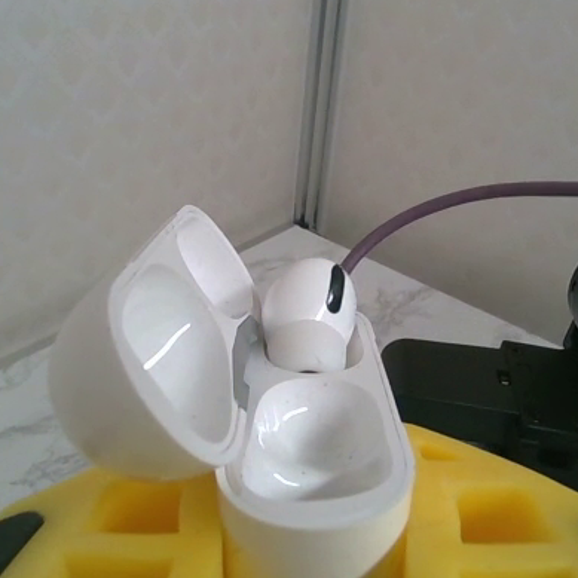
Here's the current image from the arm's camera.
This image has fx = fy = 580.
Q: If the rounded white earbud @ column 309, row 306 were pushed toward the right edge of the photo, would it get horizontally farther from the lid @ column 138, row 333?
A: Yes.
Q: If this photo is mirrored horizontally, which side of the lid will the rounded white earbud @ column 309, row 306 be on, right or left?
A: Left.
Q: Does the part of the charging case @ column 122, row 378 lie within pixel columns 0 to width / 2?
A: Yes.
